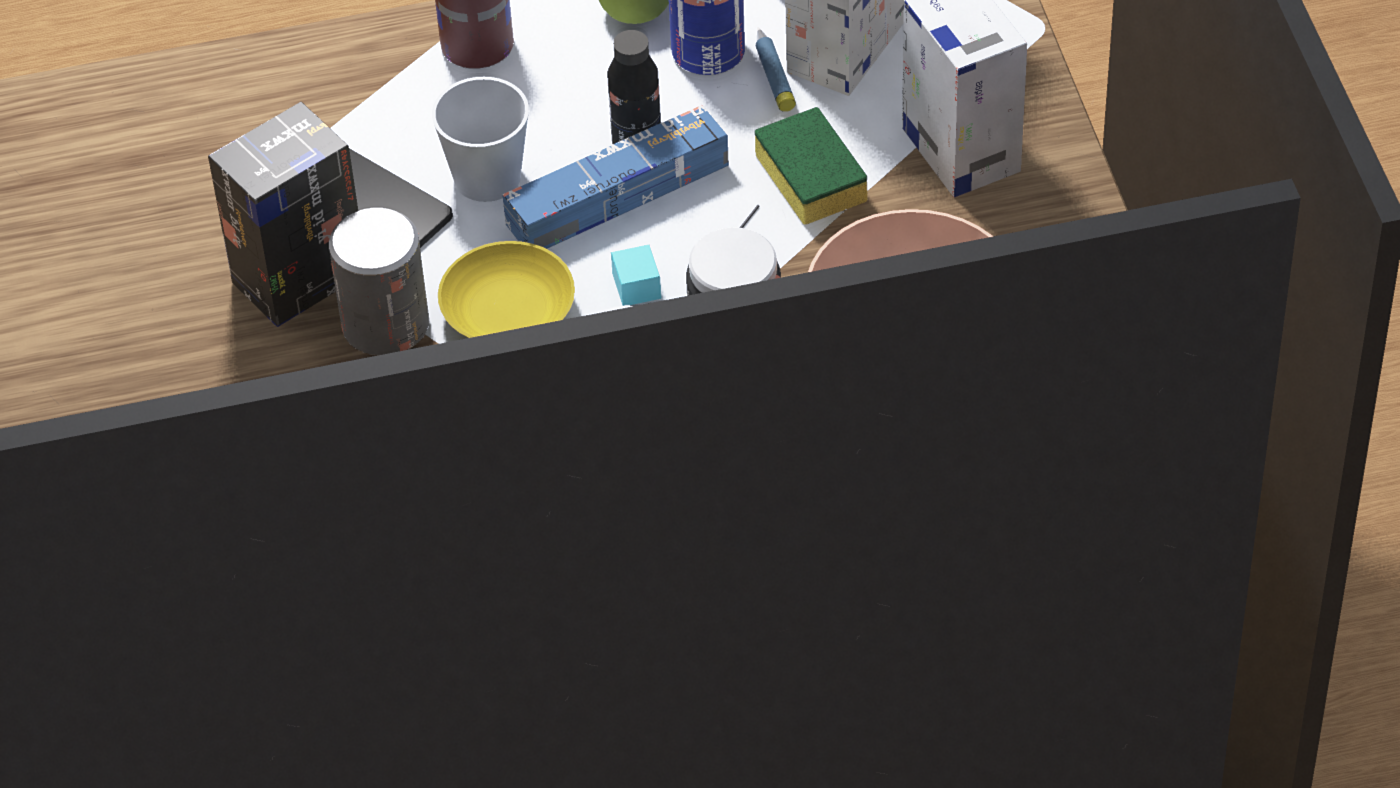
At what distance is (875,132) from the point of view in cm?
329.7

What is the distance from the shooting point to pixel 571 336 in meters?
2.691

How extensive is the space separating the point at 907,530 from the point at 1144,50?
792 millimetres

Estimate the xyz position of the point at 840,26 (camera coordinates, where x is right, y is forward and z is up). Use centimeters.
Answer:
(12.2, 326.5, 31.9)

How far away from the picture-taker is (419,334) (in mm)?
3147

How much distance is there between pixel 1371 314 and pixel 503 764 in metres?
0.793

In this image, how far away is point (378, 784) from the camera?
3.048m

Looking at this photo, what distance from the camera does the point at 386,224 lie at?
3095 mm

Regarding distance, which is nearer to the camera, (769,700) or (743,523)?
(743,523)

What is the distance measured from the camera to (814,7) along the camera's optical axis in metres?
3.265

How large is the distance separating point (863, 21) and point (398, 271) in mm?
498

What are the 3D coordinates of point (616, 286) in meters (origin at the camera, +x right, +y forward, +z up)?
(-0.071, 3.188, 0.091)

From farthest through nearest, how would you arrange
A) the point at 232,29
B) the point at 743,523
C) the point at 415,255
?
the point at 232,29
the point at 415,255
the point at 743,523

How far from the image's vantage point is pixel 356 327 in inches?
123.02

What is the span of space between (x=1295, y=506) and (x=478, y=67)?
827mm

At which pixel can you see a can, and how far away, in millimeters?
(379,281), 3073 millimeters

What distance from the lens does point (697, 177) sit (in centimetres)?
326.4

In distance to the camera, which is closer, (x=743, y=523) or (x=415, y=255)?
(x=743, y=523)
